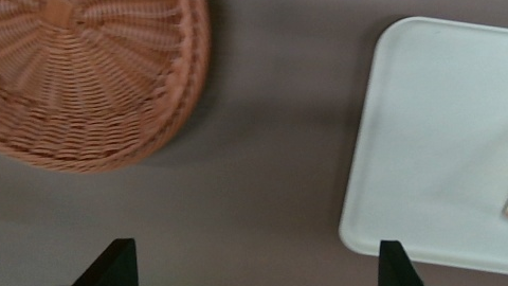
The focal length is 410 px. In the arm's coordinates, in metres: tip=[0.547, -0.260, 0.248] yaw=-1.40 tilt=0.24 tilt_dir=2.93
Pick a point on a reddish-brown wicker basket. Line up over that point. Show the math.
Reddish-brown wicker basket: at (67, 11)
Spot straight below the gripper: (300, 69)
Offset right in the image ≈ -0.210 m
Offset up in the image ≈ 0.058 m
Image right, in the arm's axes = (cos(yaw), sin(yaw)) = (cos(-1.40), sin(-1.40)) = (0.170, -0.985)
Image up, in the arm's axes = (-sin(yaw), cos(yaw)) = (0.985, 0.170)
Move = offset right * image right + offset up * image up = -0.210 * (0.170, -0.985) + 0.058 * (0.985, 0.170) = (0.021, 0.217) m
New position = tip + move = (0.547, -0.260) + (0.021, 0.217) = (0.568, -0.043) m
Length of the move = sqrt(0.021^2 + 0.217^2) = 0.218 m
Lined up before the move (within 0.02 m)? 0.218 >= 0.02, so no
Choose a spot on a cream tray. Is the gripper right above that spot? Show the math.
Cream tray: at (437, 129)
Spot straight below the gripper: (300, 69)
Offset right in the image ≈ 0.135 m
Offset up in the image ≈ -0.061 m
Image right, in the arm's axes = (cos(yaw), sin(yaw)) = (cos(-1.40), sin(-1.40)) = (0.170, -0.985)
Image up, in the arm's axes = (-sin(yaw), cos(yaw)) = (0.985, 0.170)
Move = offset right * image right + offset up * image up = 0.135 * (0.170, -0.985) + (-0.061) * (0.985, 0.170) = (-0.037, -0.143) m
New position = tip + move = (0.547, -0.260) + (-0.037, -0.143) = (0.510, -0.403) m
Length of the move = sqrt((-0.037)^2 + (-0.143)^2) = 0.148 m
Lined up (within 0.02 m)? 0.148 >= 0.02, so no
